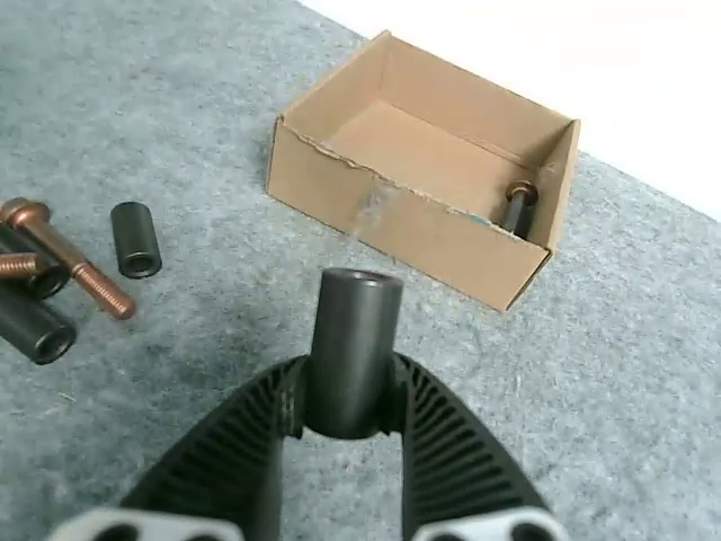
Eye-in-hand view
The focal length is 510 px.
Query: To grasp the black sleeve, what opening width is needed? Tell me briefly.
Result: The width across the black sleeve works out to 1.8 cm.
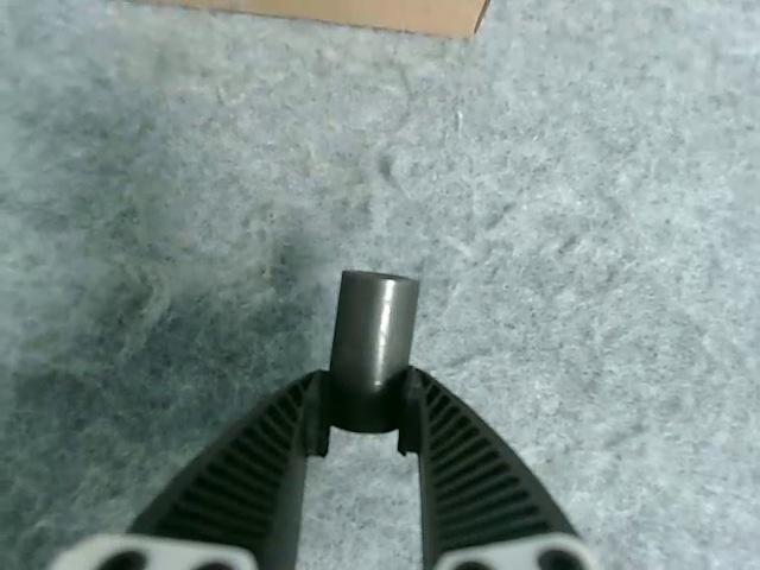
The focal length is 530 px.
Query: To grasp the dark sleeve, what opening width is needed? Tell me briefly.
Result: The width across the dark sleeve works out to 1.8 cm.
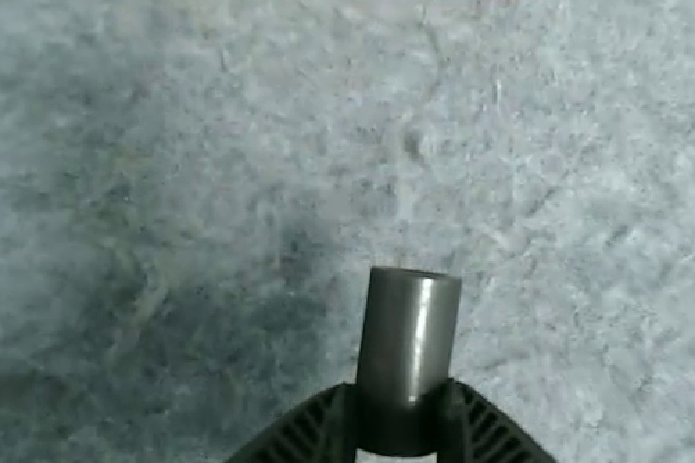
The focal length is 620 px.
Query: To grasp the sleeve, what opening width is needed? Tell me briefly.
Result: The width across the sleeve works out to 1.8 cm.
